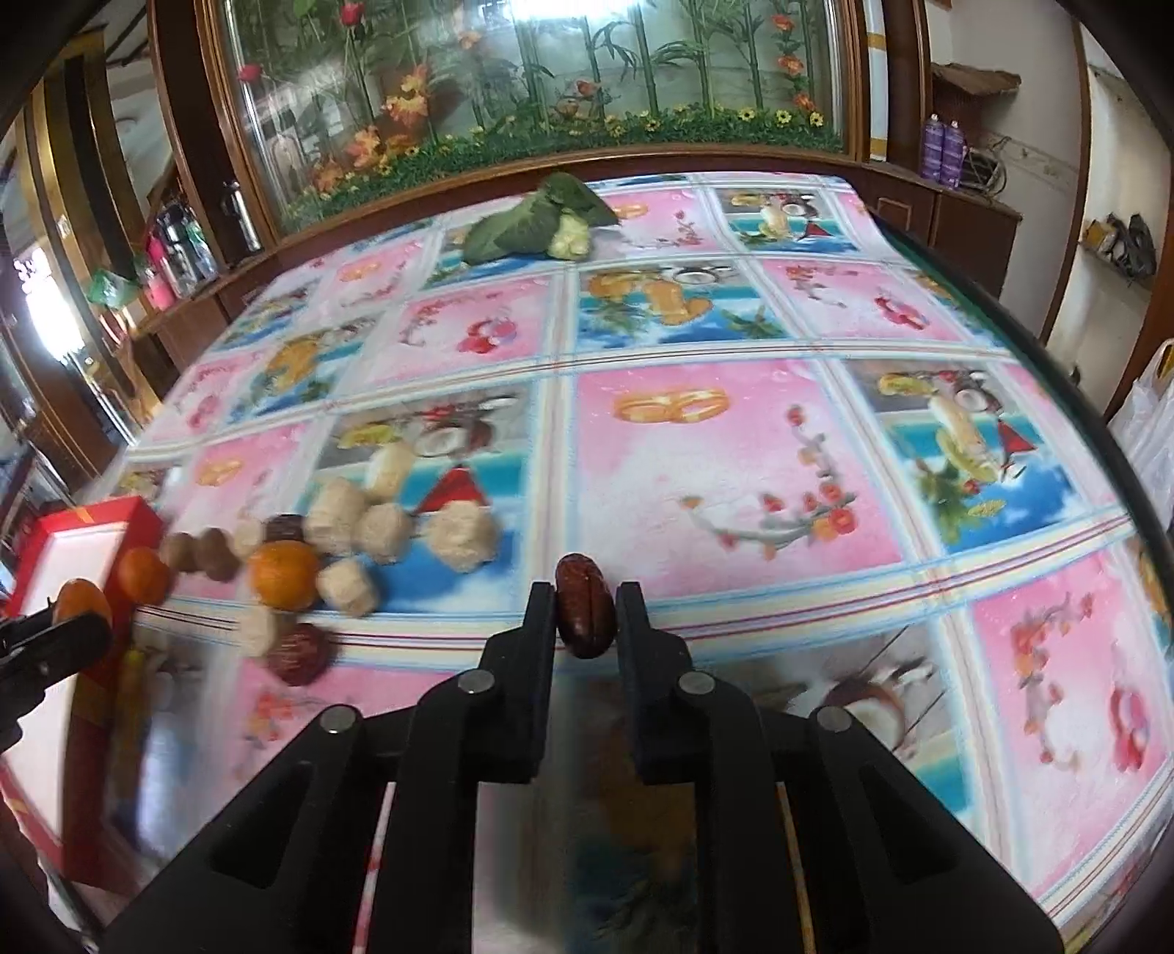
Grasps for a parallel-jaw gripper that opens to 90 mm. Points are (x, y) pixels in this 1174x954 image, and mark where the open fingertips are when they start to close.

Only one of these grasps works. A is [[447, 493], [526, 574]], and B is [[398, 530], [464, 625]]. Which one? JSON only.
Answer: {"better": "A", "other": "slips"}

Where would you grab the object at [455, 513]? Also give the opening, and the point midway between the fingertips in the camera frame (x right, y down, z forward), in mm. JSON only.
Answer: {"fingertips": [[413, 576], [519, 512]], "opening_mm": 47, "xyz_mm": [-42, 22, 161]}

